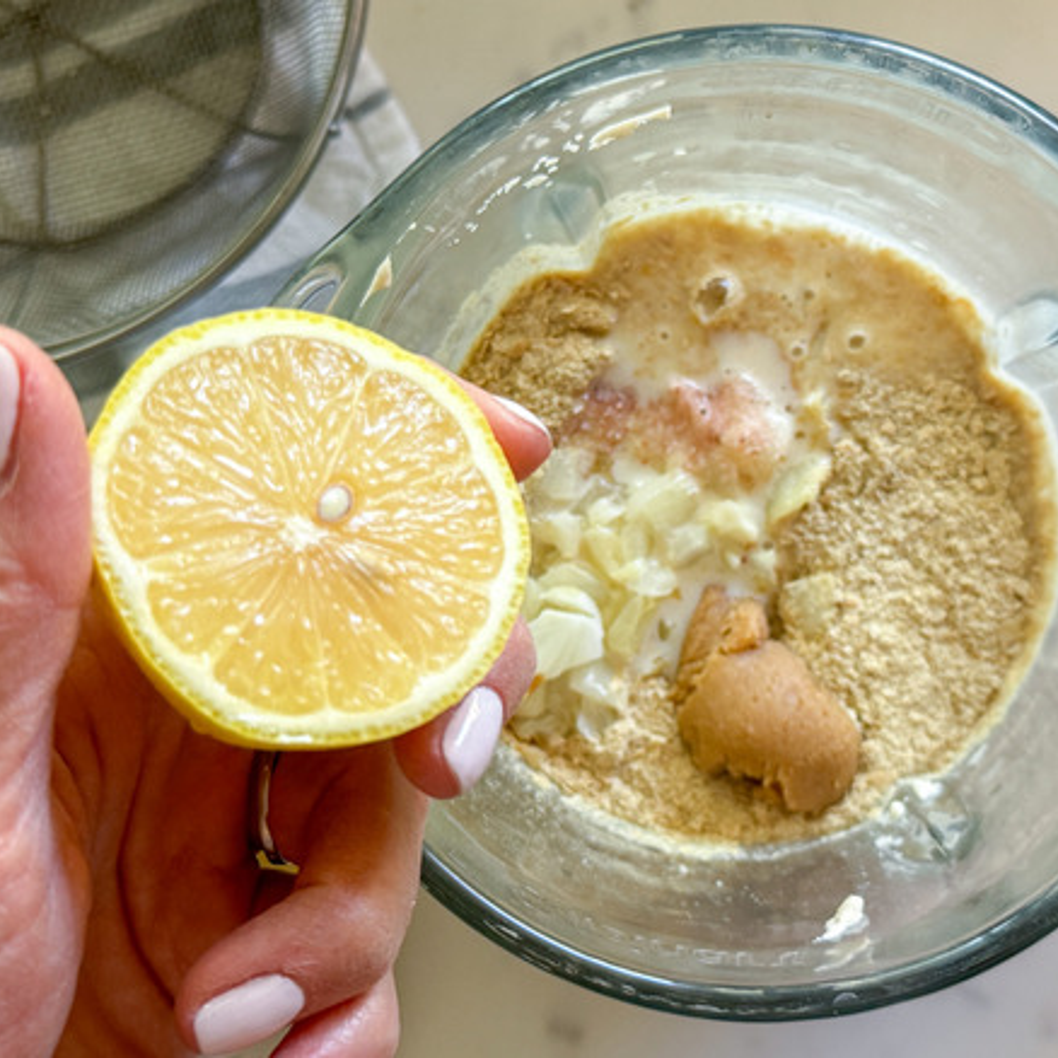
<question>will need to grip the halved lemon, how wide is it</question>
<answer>around 5.6cm</answer>
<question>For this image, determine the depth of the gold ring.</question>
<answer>around 29.6cm</answer>
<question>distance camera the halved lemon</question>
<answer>around 25.3cm</answer>
